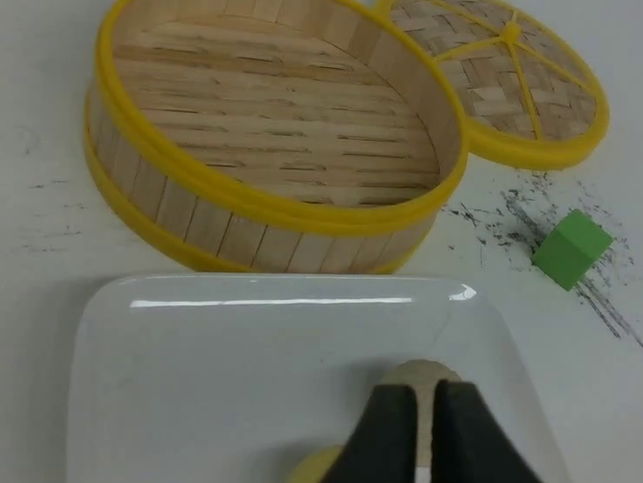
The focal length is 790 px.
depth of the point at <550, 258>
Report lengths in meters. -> 0.518 m
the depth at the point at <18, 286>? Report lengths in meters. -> 0.396 m
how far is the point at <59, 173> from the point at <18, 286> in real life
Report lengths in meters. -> 0.080 m
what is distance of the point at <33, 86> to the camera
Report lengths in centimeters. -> 48.8 cm
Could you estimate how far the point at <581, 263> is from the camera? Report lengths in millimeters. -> 504 mm
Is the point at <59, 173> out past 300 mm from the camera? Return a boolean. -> True
